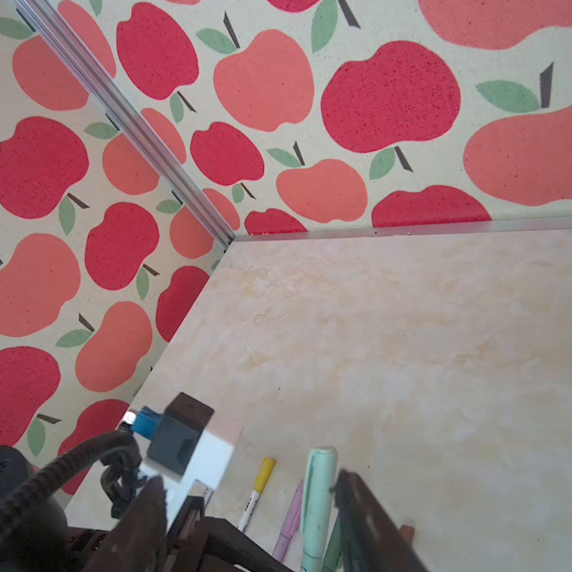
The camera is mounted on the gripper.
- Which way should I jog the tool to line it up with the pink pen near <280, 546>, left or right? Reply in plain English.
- From the hand's current position, the pink pen near <280, 546> is to the right.
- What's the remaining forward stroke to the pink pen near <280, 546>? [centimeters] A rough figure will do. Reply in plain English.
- The axial distance from the jaws to the pink pen near <280, 546> is 18 centimeters.
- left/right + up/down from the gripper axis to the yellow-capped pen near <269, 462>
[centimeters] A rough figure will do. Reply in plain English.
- To line the gripper up with the yellow-capped pen near <269, 462> in its own frame, it should move 3 centimeters to the right and 33 centimeters down.
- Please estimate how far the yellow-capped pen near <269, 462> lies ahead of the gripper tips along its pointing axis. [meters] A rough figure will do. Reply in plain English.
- The axial distance from the jaws to the yellow-capped pen near <269, 462> is 0.27 meters.
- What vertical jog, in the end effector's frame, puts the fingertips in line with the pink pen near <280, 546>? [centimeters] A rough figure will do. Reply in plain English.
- The up/down move of the end effector in its own frame that lines it up with the pink pen near <280, 546> is 35 centimeters down.
